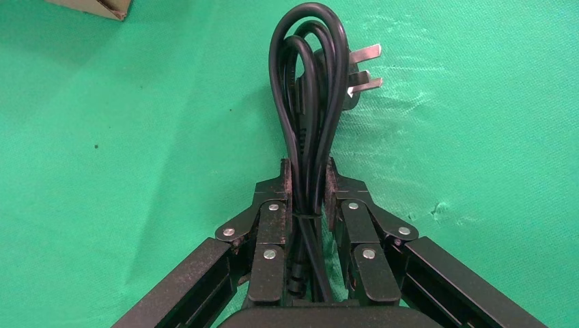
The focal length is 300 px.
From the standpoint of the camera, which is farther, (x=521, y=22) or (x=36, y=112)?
(x=36, y=112)

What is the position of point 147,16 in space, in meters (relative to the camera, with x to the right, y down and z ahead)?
(-0.100, -0.106, 0.206)

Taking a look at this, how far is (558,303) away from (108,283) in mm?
272

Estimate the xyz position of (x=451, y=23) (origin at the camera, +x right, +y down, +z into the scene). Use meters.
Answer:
(0.097, -0.087, 0.178)

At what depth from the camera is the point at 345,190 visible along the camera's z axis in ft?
0.444

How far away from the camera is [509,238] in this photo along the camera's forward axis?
166 millimetres

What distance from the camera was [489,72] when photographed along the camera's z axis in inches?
6.81

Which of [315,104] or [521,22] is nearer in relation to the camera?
[315,104]

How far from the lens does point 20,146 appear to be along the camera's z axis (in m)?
0.216

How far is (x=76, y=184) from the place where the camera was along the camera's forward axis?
0.208m

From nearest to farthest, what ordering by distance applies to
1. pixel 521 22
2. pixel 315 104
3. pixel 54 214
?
pixel 315 104 < pixel 521 22 < pixel 54 214

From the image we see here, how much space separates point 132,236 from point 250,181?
0.090 metres

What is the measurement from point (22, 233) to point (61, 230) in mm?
32

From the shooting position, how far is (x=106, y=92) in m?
0.208

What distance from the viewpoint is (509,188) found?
0.168m

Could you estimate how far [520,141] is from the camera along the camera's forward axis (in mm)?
169

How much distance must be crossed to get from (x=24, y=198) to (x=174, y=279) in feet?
0.663
